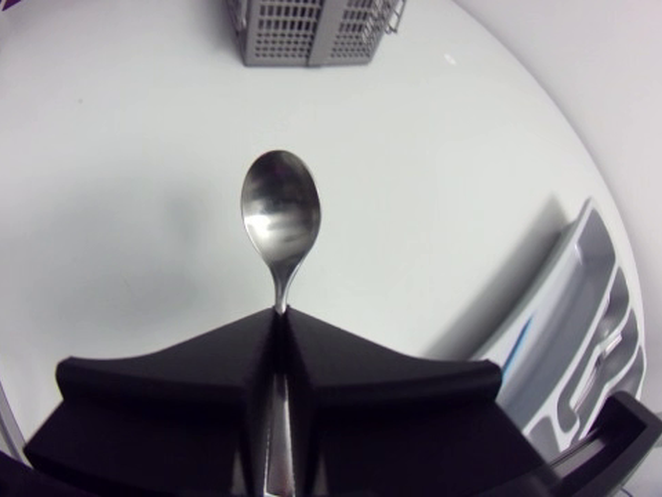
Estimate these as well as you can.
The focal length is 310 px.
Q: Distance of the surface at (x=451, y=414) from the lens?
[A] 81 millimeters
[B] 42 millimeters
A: [B]
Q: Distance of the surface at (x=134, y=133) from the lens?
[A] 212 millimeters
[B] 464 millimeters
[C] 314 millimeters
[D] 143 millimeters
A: [A]
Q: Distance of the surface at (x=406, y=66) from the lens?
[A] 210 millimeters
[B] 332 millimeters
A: [B]
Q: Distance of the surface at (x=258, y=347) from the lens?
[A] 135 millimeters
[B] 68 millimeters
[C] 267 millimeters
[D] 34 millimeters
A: [B]
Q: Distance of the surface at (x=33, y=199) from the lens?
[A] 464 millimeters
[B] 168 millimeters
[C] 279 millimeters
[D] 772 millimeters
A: [B]
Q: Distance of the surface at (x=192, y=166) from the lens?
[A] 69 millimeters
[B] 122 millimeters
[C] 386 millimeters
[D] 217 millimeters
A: [D]
